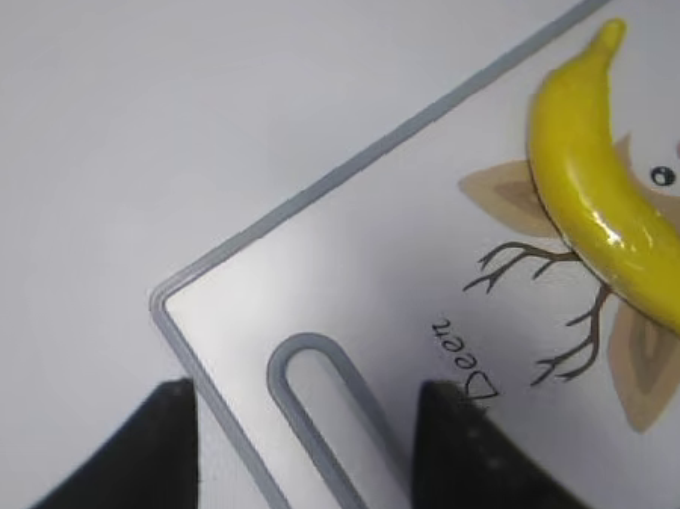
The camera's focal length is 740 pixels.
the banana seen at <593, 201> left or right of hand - right
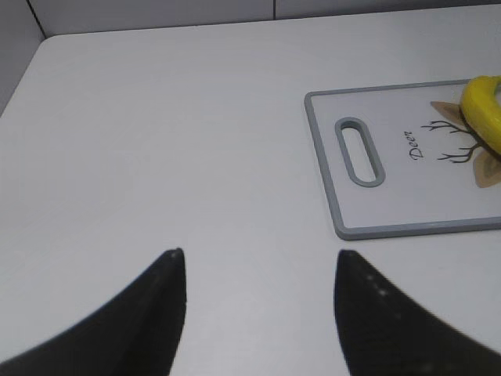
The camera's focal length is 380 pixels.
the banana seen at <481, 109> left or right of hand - right
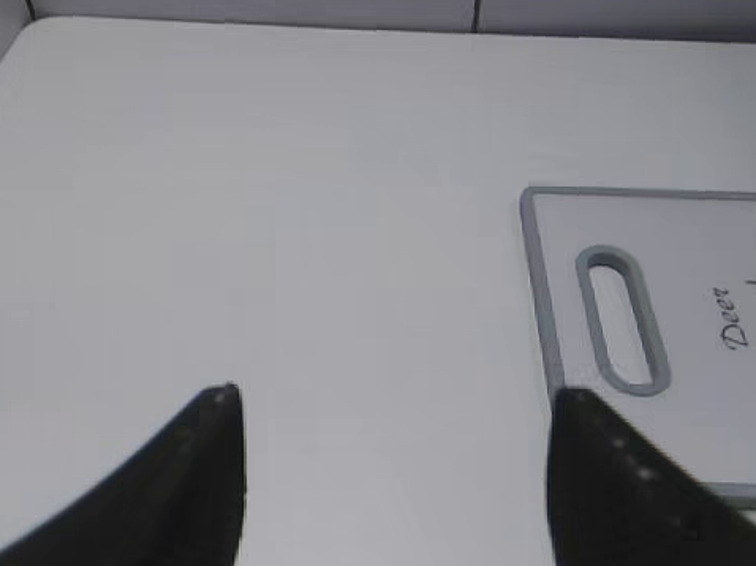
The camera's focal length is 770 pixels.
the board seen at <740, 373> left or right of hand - right
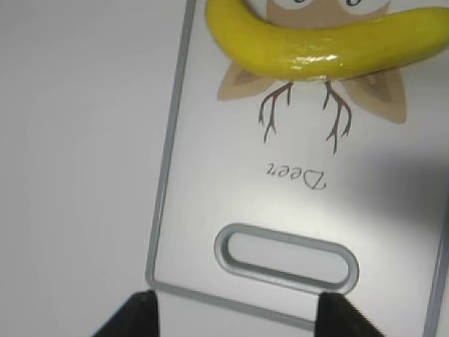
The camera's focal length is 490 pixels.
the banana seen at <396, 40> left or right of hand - right
